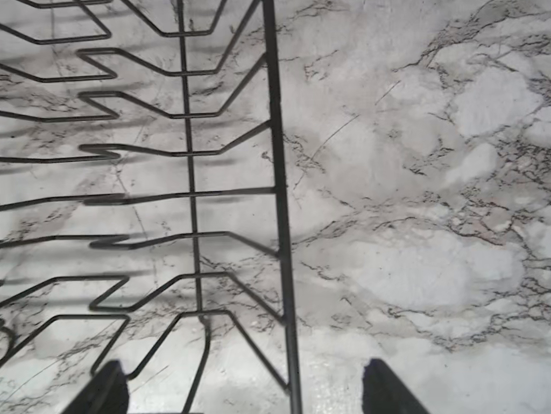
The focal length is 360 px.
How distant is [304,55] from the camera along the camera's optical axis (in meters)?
0.256

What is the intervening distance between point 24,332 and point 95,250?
3.18 inches

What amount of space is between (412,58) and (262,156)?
12.4cm

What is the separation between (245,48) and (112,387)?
0.739ft

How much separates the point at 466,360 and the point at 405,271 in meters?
0.071

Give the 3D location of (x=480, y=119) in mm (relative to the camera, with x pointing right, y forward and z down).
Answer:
(141, 263, -58)

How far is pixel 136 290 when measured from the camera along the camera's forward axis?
0.265 meters

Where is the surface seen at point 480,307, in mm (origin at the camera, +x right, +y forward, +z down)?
(141, 272, 64)

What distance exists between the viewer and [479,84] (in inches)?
10.27

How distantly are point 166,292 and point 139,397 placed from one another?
75mm

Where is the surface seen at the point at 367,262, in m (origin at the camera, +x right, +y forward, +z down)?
(0.063, 0.268, 0.036)

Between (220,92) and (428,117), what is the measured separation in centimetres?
14.8

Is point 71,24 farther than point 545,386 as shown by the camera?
No

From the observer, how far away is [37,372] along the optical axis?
0.267 metres

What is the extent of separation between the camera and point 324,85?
0.258 meters

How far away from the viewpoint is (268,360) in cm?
27.1

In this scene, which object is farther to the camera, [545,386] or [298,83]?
[545,386]

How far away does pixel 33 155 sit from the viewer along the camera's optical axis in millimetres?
255

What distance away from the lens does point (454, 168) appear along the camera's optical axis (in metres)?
0.265

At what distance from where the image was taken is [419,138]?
262 mm

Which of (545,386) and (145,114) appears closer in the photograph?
(145,114)
